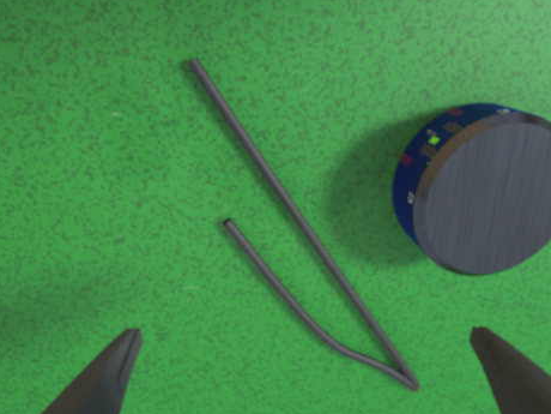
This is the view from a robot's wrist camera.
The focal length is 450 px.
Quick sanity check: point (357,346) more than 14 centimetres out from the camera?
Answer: yes
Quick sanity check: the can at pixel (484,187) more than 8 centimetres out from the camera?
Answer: yes
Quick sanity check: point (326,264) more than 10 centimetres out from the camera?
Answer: yes
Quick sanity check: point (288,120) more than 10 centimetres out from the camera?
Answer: yes
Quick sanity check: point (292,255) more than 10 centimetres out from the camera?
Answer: yes
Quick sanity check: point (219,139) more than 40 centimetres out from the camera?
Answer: no
